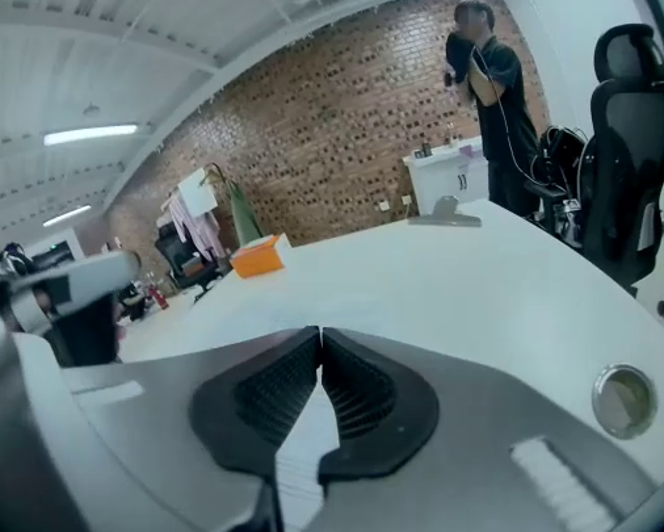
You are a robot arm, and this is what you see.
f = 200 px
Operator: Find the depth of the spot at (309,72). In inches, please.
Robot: 54.9 in
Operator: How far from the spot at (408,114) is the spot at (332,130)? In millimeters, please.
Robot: 770 mm
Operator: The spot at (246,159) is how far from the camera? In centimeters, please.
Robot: 200.1 cm
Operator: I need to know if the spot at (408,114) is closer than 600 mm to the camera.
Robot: No
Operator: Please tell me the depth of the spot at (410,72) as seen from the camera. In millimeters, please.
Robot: 1257 mm
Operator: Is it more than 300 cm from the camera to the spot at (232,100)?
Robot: No
